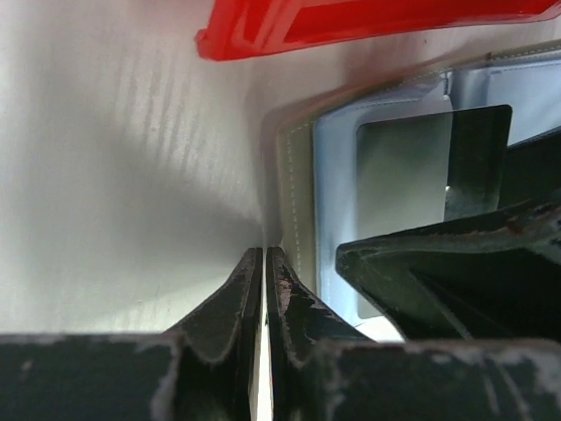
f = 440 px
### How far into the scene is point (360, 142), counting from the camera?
15 centimetres

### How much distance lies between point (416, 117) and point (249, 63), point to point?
7 centimetres

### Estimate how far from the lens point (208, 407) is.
5 centimetres

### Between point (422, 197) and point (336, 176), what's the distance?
4 centimetres

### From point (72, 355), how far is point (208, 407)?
2 centimetres

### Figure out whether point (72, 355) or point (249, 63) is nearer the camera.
Point (72, 355)

